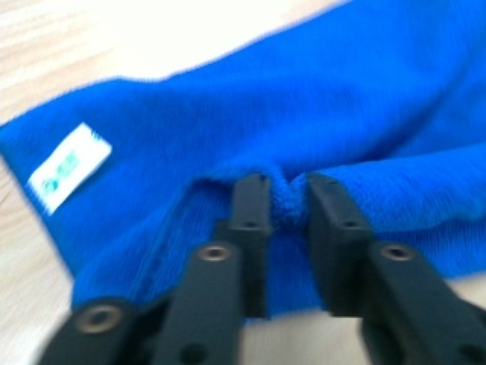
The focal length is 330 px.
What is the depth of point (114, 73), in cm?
17.7
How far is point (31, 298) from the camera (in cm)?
12.3
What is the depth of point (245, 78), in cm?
16.7
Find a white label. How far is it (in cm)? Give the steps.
Position in the image: (69, 165)
Edge pixels: (37, 197), (98, 135)
Size in the image = √((98 − 37)² + (197 − 135)²) = 87 px
Real size ≈ 3.4 cm
Distance = focal length × real size / size in the image = 330 × 3.4 / 87 = 12.9 cm
